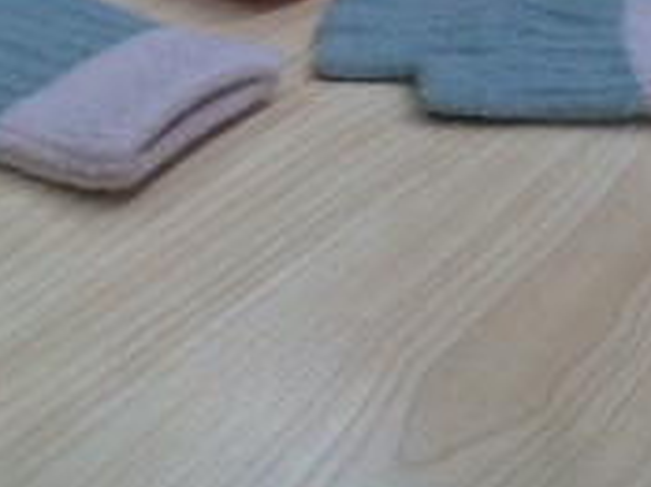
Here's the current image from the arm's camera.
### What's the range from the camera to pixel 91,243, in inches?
Approx. 8.0 inches.

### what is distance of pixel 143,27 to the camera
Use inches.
Approx. 11.2 inches.

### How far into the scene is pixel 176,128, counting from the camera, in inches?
Approx. 9.0 inches.

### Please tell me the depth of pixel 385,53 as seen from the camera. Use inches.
Approx. 10.8 inches.

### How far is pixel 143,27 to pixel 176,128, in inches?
Approx. 3.0 inches.

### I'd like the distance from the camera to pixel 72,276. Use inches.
Approx. 7.6 inches.

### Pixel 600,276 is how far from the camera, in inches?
Approx. 7.9 inches.

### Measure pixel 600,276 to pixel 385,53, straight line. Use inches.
Approx. 4.4 inches.

